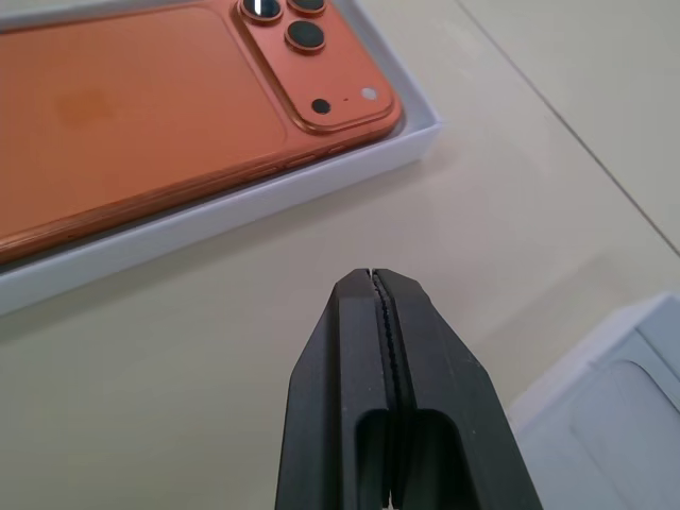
Pick the nearer of the spot at pixel x=133, y=206 and the spot at pixel x=413, y=206.
spot at pixel x=133, y=206

What's the distance to the spot at pixel x=355, y=69 from the camera position, in centimetres?
17.1

Compared with the spot at pixel x=266, y=218, is the spot at pixel x=457, y=17 farther from the camera?
Yep

what depth is the spot at pixel x=598, y=394 at
Answer in centimetres.
15.2

i need the depth for the spot at pixel x=585, y=268
Answer in centimetres.
17.9

What's the as-the-crow-flies distance from the spot at pixel x=355, y=69 to the spot at pixel x=585, y=268, in centimetres?
12.9

I need the actual distance from the spot at pixel x=413, y=206 to the spot at pixel x=266, y=218, not the on-screen one. Answer in centimetres.
6.2

